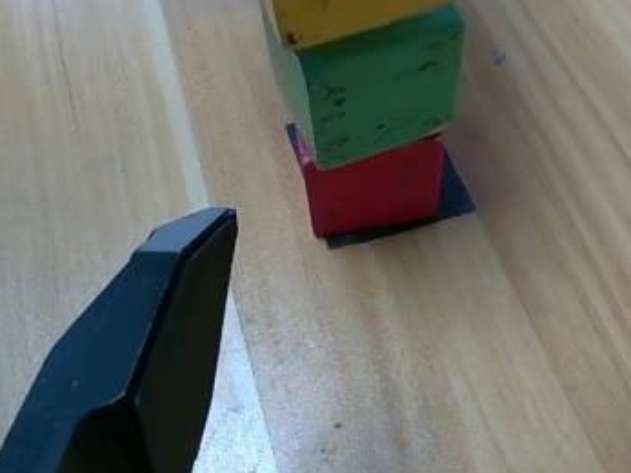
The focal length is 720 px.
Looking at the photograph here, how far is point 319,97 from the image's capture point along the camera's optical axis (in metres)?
0.165

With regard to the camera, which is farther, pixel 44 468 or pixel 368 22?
pixel 368 22

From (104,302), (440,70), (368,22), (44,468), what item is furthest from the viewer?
(440,70)

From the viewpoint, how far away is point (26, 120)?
0.268 meters

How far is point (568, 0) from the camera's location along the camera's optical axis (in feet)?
0.899

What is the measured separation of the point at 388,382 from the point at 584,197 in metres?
0.088

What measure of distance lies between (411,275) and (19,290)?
12.1 centimetres

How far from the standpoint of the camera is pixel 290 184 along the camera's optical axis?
0.241m

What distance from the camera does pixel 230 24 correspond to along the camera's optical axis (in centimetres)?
28.5

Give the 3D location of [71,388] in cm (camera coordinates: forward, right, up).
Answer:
(8.3, -2.7, -1.7)

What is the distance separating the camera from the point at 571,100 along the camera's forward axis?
0.811 feet

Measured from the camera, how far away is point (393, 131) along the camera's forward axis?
0.185 metres

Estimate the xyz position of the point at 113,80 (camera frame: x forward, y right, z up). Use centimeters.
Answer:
(27.5, -7.5, 5.9)

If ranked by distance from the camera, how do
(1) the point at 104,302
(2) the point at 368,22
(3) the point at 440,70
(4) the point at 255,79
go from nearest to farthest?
(1) the point at 104,302
(2) the point at 368,22
(3) the point at 440,70
(4) the point at 255,79

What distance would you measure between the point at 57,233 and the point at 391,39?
0.135m

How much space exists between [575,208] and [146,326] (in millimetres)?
170

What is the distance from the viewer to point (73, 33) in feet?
0.954

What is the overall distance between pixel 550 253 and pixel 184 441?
0.148 metres

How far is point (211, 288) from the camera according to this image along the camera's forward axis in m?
0.115

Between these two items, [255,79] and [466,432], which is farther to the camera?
[255,79]

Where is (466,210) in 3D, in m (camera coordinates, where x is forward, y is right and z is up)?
(0.228, 0.048, 0.009)

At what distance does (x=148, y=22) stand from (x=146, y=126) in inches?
2.18

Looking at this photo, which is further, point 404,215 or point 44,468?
point 404,215
